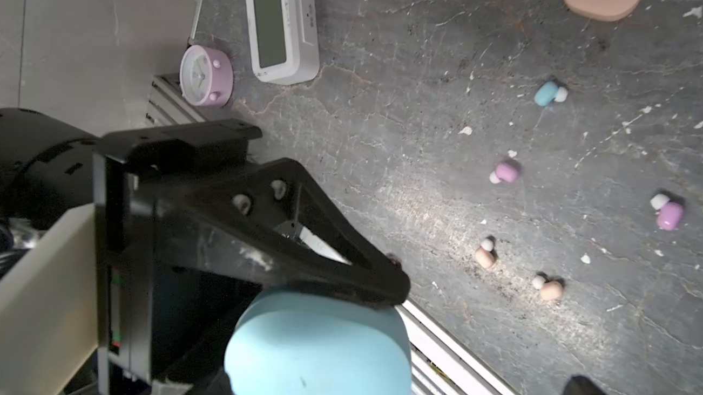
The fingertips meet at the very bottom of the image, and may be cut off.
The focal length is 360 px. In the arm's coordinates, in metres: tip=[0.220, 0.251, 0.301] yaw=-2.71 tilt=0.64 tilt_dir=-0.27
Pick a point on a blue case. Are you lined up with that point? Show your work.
Blue case: at (319, 362)
Going straight down, the gripper lands at: (544, 220)
Offset right in the image ≈ -0.027 m
Offset up in the image ≈ -0.001 m
Image right, in the arm's axes = (cos(yaw), sin(yaw)) = (cos(-2.71), sin(-2.71)) = (-0.908, -0.418)
Image up, in the arm's axes = (-sin(yaw), cos(yaw)) = (0.418, -0.908)
Move = offset right * image right + offset up * image up = -0.027 * (-0.908, -0.418) + (-0.001) * (0.418, -0.908) = (0.024, 0.012) m
Target = tip + move = (0.220, 0.251) + (0.024, 0.012) = (0.244, 0.263) m
Length of the move = sqrt(0.024^2 + 0.012^2) = 0.027 m
Lined up (within 0.02 m)? 0.027 >= 0.02, so no
